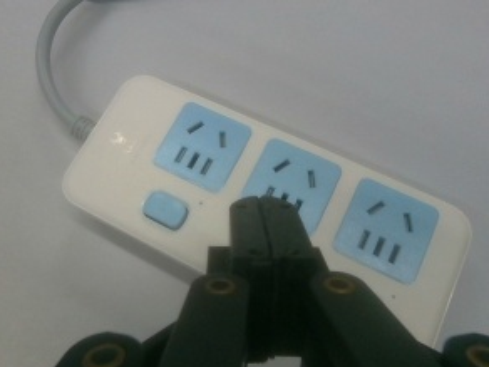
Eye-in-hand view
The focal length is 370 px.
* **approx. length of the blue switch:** 19 mm
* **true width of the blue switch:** 12 mm
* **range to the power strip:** 161 mm
